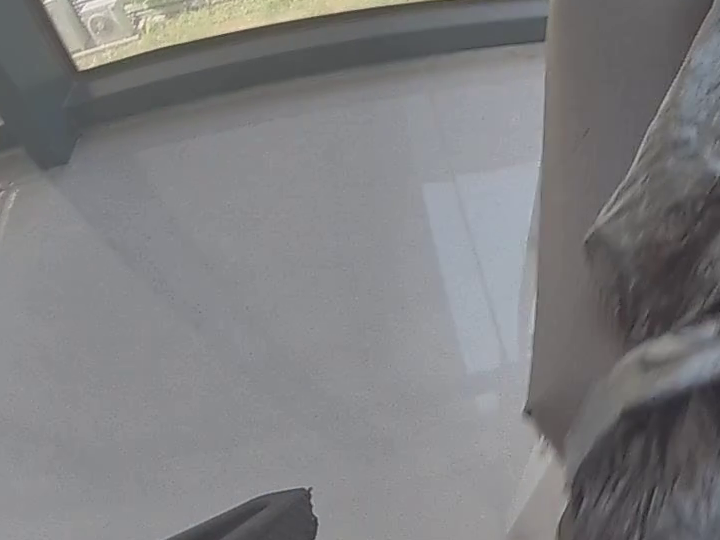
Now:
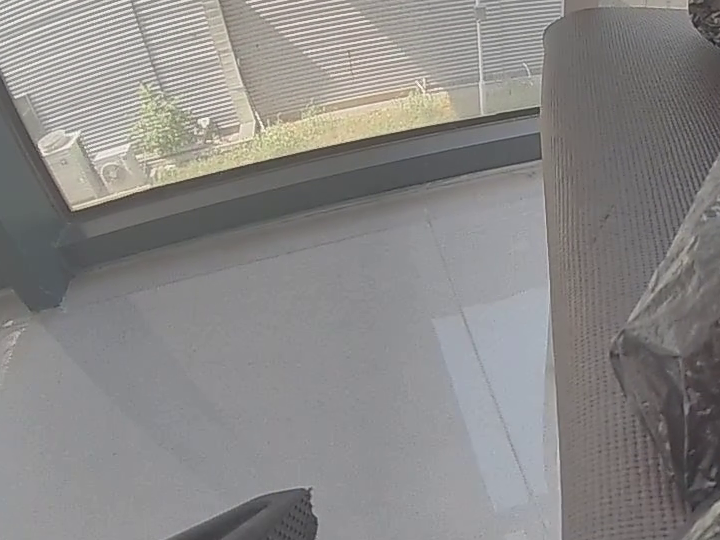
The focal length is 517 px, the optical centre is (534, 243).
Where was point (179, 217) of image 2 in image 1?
[172, 69]
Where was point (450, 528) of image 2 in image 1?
[430, 378]
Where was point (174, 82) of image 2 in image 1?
out of view
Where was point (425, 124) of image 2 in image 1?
out of view
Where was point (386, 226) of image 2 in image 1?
[380, 86]
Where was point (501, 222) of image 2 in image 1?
[499, 98]
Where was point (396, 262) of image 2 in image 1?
[389, 123]
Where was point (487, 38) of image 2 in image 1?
out of view
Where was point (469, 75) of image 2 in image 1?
out of view
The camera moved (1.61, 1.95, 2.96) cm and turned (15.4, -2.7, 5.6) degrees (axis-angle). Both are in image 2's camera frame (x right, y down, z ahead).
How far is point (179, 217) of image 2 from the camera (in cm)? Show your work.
Match in image 1: (172, 69)
Lens distortion: too large to triangulate
Depth by eye: about 76.2 cm
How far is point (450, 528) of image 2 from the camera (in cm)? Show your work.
Match in image 1: (430, 378)
Lens distortion: too large to triangulate
Depth by eye: about 48.3 cm
